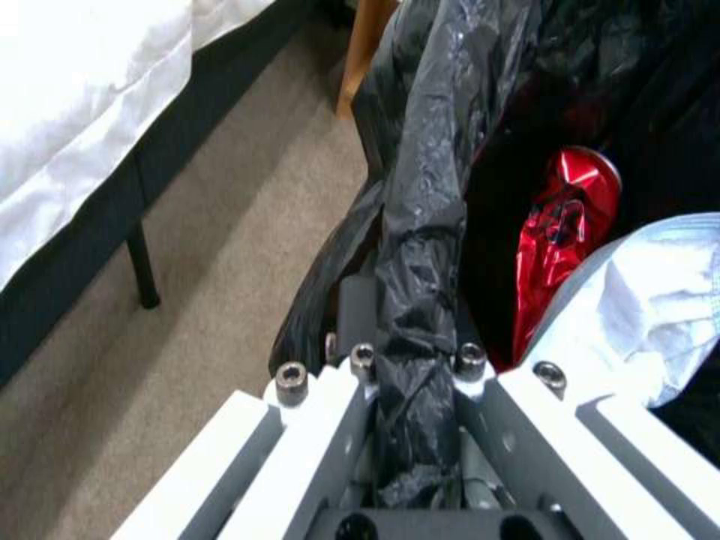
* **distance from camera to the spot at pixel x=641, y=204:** 0.21 metres
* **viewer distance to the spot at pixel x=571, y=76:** 0.19 metres
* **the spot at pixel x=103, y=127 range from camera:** 0.30 metres
